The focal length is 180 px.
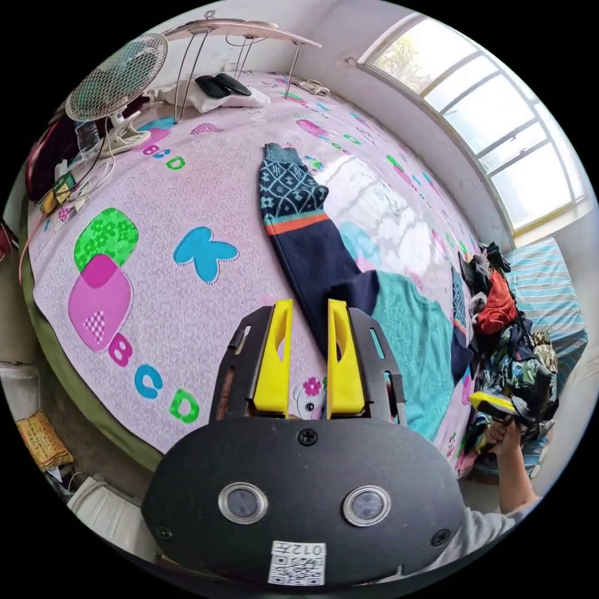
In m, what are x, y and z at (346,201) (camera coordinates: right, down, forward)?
(0.108, -0.254, 0.385)

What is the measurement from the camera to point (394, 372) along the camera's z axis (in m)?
0.074

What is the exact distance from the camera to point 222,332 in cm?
22.7

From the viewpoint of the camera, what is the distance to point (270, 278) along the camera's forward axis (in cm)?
27.4

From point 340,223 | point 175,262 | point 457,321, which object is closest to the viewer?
point 175,262

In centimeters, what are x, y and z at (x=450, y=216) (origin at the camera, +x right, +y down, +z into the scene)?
(104.5, -62.0, 88.1)

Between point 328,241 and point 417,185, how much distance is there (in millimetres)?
890

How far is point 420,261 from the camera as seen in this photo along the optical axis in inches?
18.27

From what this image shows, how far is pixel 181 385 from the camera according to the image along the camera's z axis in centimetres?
18.7

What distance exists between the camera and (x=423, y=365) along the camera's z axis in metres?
0.352

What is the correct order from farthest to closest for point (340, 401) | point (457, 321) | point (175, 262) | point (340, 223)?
point (457, 321)
point (340, 223)
point (175, 262)
point (340, 401)

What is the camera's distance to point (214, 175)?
26.6 cm

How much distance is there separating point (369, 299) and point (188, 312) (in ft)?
0.977

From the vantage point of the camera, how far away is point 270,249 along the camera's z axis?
0.933 ft

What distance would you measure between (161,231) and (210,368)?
230mm

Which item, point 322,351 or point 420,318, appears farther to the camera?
point 420,318

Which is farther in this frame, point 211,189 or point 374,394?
point 211,189

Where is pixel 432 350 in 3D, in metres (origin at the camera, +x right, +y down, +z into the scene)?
(0.339, 0.120, 0.379)

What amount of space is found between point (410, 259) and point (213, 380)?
54.0cm

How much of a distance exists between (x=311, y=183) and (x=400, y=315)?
0.350m

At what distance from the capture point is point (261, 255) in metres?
0.276

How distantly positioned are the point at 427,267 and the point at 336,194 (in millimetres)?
369
